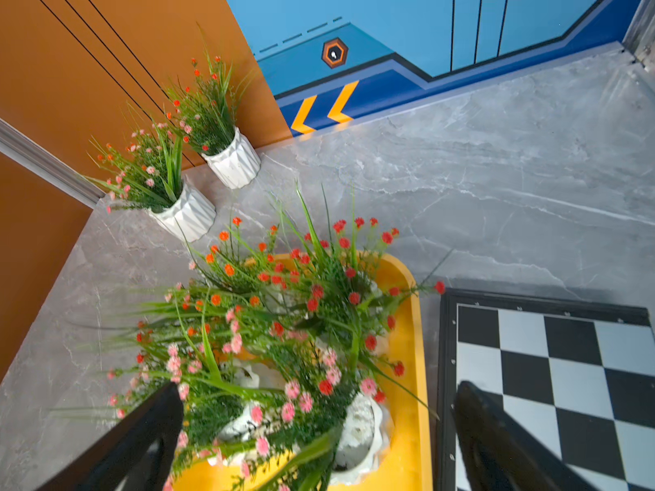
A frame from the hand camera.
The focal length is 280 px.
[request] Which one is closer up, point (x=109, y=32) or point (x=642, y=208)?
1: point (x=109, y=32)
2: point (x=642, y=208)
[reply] 2
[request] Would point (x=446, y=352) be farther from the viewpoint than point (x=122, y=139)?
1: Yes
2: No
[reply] 2
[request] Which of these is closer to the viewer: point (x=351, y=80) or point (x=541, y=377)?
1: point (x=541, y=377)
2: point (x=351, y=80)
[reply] 1
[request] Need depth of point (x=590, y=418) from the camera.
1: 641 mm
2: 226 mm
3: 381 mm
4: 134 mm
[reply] 2
